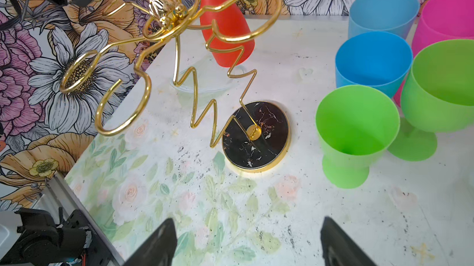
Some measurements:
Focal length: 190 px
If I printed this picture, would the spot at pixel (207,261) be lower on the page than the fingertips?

Yes.

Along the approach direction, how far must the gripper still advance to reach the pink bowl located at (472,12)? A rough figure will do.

About 217 mm along the axis.

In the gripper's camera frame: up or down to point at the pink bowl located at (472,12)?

Go up to aim at the pink bowl located at (472,12).

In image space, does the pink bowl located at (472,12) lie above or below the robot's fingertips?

In the photo, the pink bowl located at (472,12) is above the robot's fingertips.

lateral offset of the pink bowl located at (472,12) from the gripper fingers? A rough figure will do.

Something like 294 mm right.

